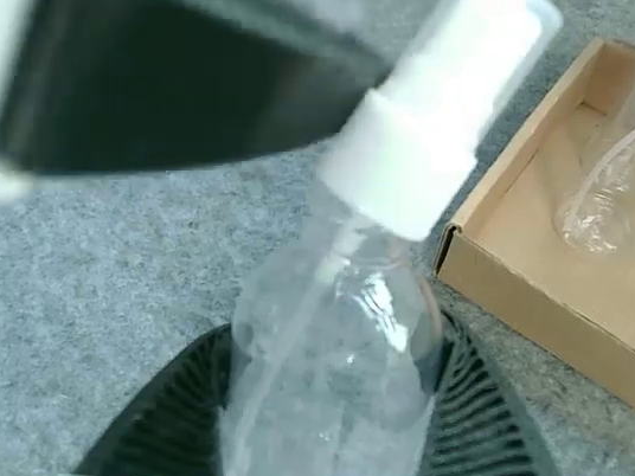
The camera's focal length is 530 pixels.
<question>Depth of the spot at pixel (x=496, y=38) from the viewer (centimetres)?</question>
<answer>Roughly 7.3 centimetres from the viewpoint.</answer>
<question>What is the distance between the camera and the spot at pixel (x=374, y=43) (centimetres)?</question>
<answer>Around 31.6 centimetres.</answer>
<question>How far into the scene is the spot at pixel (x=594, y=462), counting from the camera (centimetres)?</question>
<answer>The camera is 19.4 centimetres from the spot at pixel (x=594, y=462).</answer>
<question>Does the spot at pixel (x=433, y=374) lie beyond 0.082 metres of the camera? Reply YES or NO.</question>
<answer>YES.</answer>
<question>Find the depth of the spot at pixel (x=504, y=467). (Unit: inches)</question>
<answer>Roughly 3.1 inches from the viewpoint.</answer>
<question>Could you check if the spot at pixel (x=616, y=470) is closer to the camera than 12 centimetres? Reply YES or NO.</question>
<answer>NO.</answer>
